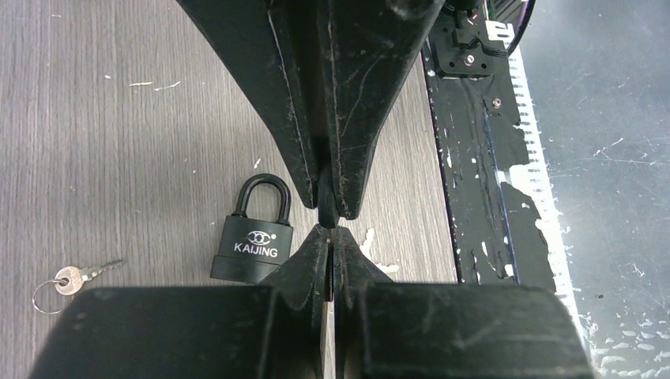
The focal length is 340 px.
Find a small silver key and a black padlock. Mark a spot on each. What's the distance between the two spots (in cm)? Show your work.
Small silver key: pixel (75, 275), depth ≈ 24.0 cm
Black padlock: pixel (254, 246), depth ≈ 25.3 cm
Difference in the image plane ≈ 12.7 cm
Depth difference = 25.3 − 24.0 = 1.3 cm
Straight-line distance = √(difference in the image plane² + depth difference²) = √(12.7² + 1.3²) = 12.8 cm
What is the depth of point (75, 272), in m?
0.241
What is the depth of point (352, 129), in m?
0.077
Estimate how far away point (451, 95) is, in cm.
35.9
